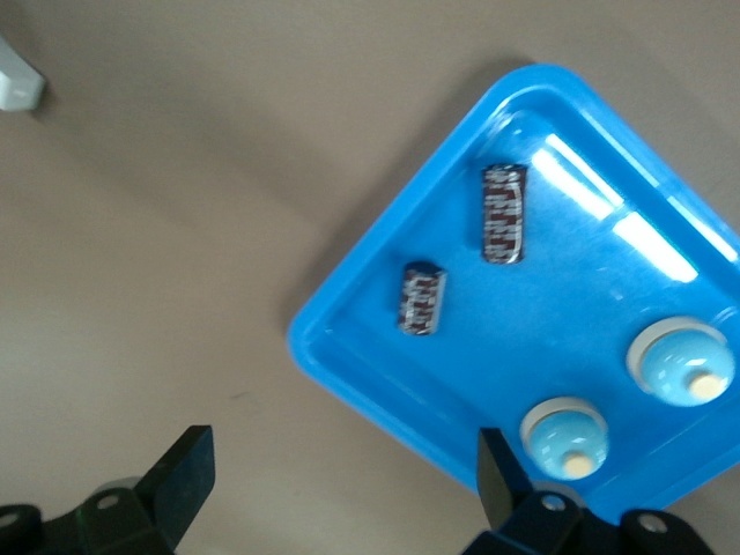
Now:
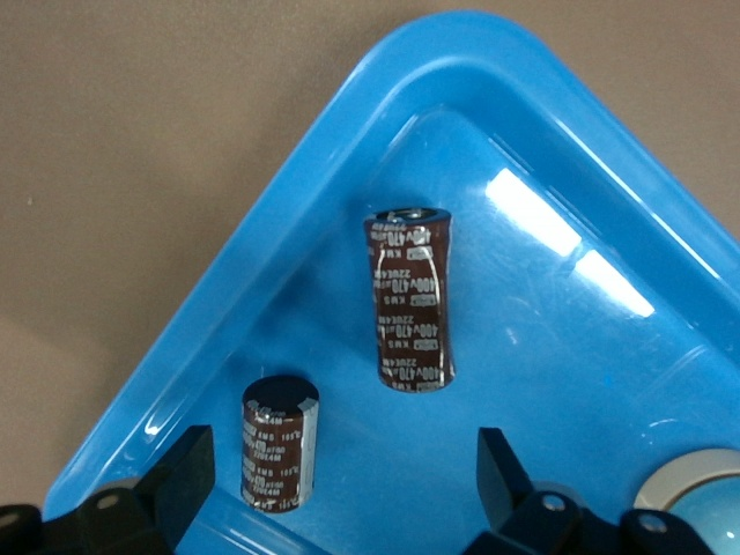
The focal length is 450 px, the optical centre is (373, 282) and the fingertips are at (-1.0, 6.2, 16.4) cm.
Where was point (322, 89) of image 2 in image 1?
[459, 99]
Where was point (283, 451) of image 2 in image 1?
[428, 297]
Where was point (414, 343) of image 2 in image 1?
[504, 236]
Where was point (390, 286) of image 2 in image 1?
[493, 204]
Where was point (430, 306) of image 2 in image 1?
[515, 215]
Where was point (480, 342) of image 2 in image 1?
[538, 243]
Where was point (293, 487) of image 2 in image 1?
[429, 321]
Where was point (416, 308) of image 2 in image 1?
[507, 216]
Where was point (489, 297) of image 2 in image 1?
[545, 216]
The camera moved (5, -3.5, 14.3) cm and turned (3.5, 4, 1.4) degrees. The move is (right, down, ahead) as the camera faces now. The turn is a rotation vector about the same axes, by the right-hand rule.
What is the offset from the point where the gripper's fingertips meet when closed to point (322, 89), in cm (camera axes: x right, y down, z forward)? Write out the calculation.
Same point in image 1: (459, 99)
Lens distortion: small
With the camera's turn undone = (459, 99) rotated by (-3.5, -4, -1.4) degrees = (421, 130)
Disparity in x = 421 − 322 = 99 px
Pixels from centre = 421 − 373 = 48 px
Depth = (focal length × move right − pixels from centre × move ahead) ÷ disparity = (450 × 5 − 48 × 14.3) ÷ 99 = (2250 − 686.4) ÷ 99 = 1563.6 ÷ 99 = 15.8 cm
Right of the camera = (x − centre x) × depth ÷ focal length = (322 − 373) × 15.8 ÷ 450 = -1.8 cm
Down from the camera = (y − centre y) × depth ÷ focal length = (89 − 282) × 15.8 ÷ 450 = -6.8 cm
From the fingertips = (right, down, depth) − fingertips = (-1.8, -6.8, 15.8) − (-1.0, 6.2, 16.4) = (-0.8, -13.0, -0.6) cm
Would closing now pinch that exact spot? no
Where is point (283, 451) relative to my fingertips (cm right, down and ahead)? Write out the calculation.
Same point in image 1: (428, 297)
Lens distortion: small
With the camera's turn undone = (428, 297) rotated by (-3.5, -4, -1.4) degrees = (397, 323)
Disparity in y = 323 − 451 = -128 px
Pixels from centre = 323 − 282 = 41 px
Depth = (focal length × move down − pixels from centre × move ahead) ÷ disparity = (450 × (-3.5) − 41 × 14.3) ÷ (-128) = (-1575 − 586.3) ÷ (-128) = -2161.3 ÷ (-128) = 16.9 cm
Right of the camera = (x − centre x) × depth ÷ focal length = (283 − 373) × 16.9 ÷ 450 = -3.4 cm
Down from the camera = (y − centre y) × depth ÷ focal length = (451 − 282) × 16.9 ÷ 450 = 6.3 cm
From the fingertips = (right, down, depth) − fingertips = (-3.4, 6.3, 16.9) − (-1.0, 6.2, 16.4) = (-2.4, 0.1, 0.5) cm
Would closing now pinch that exact spot? maybe
